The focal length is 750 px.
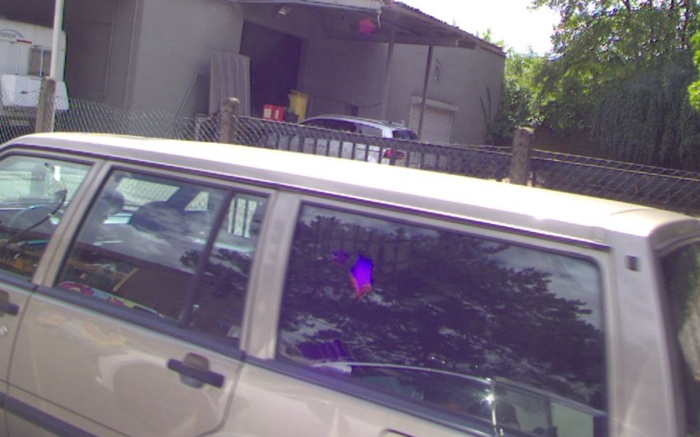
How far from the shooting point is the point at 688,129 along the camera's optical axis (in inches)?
1223

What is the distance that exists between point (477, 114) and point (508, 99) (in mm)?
3057

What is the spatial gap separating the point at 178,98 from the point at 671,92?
18730 mm

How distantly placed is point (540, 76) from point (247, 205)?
106 feet

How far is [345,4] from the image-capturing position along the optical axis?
1767 centimetres

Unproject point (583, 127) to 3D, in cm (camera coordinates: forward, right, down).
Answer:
(3304, 1035, -389)

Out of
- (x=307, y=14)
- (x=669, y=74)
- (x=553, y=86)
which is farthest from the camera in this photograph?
(x=553, y=86)

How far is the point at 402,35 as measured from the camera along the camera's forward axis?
76.5ft

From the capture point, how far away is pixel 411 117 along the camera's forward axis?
2875 centimetres

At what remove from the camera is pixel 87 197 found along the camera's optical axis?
8.58 ft

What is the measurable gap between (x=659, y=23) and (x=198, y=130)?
20.9m

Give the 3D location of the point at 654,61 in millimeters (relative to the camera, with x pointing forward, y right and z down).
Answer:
(30543, 12566, -6270)

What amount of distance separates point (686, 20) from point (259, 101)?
2337 cm

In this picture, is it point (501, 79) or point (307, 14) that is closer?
point (307, 14)

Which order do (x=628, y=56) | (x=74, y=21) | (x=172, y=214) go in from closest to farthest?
(x=172, y=214) < (x=74, y=21) < (x=628, y=56)

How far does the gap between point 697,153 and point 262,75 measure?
1609 centimetres

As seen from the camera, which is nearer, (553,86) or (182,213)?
(182,213)

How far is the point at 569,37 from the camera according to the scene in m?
36.3

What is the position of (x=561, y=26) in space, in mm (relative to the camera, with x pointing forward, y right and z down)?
(34835, 9999, -8761)

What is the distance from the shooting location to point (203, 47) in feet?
61.3

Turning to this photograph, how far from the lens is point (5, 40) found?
15.8 m

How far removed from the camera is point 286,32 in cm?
2152

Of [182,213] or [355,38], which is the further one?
[355,38]
